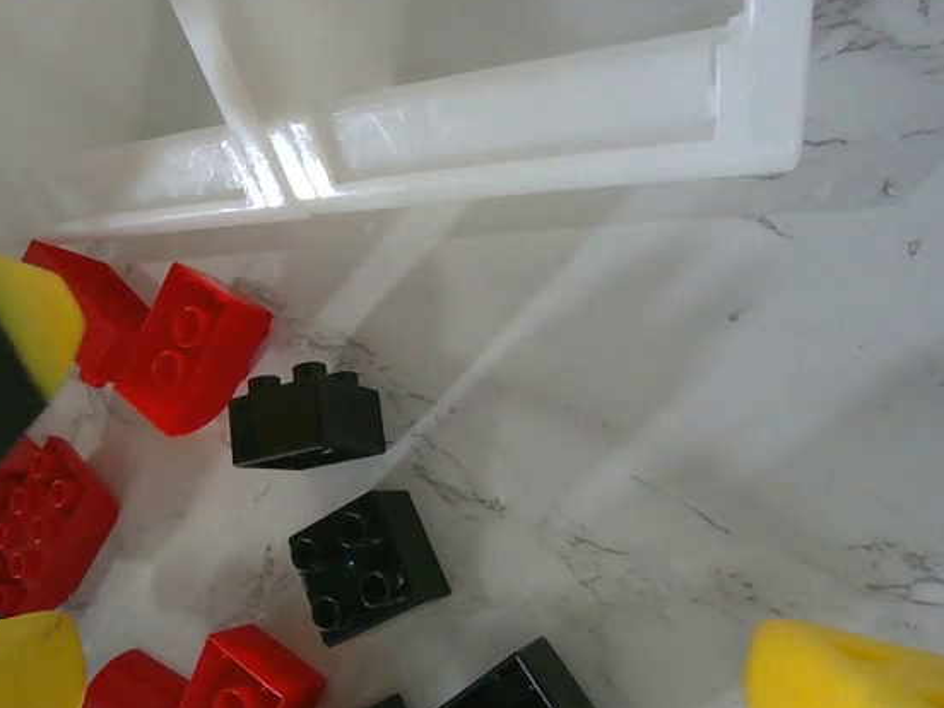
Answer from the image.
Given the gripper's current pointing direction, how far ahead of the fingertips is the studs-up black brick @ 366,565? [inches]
2.7 in.
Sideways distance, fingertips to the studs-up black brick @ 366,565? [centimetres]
Left: 1.2 cm.
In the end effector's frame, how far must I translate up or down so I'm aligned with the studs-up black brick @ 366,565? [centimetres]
Down: 4.1 cm.
